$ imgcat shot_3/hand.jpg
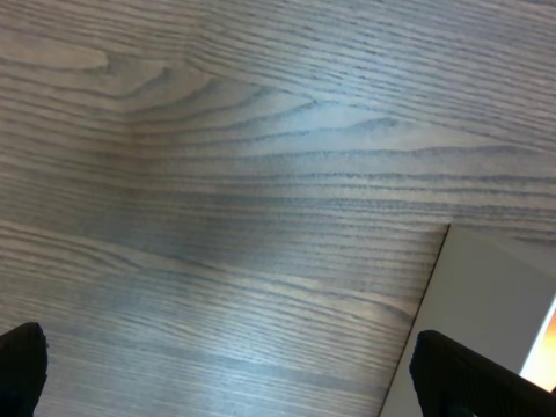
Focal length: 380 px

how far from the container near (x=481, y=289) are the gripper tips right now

184 millimeters.

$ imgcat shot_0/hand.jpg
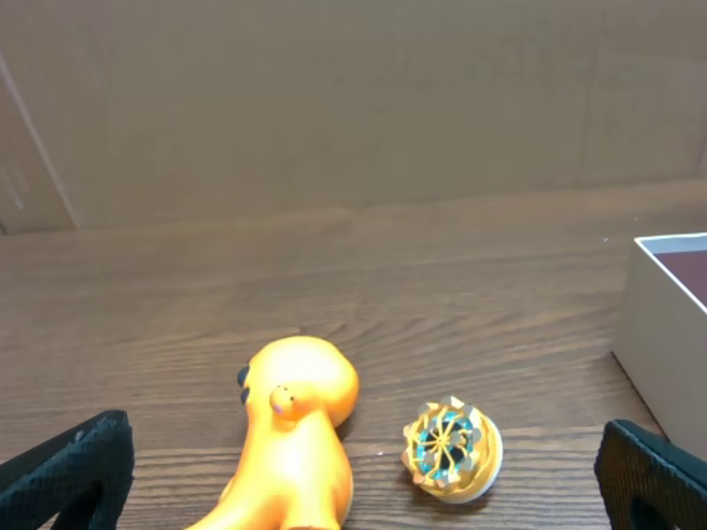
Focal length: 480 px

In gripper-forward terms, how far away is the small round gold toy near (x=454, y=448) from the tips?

110 millimeters.

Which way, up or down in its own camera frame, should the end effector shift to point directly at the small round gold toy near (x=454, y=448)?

Down.

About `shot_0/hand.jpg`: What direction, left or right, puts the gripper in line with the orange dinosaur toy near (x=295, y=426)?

Left.

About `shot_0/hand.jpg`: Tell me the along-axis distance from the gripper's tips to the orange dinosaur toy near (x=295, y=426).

101 millimeters.

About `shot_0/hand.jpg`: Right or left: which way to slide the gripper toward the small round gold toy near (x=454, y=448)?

Right.

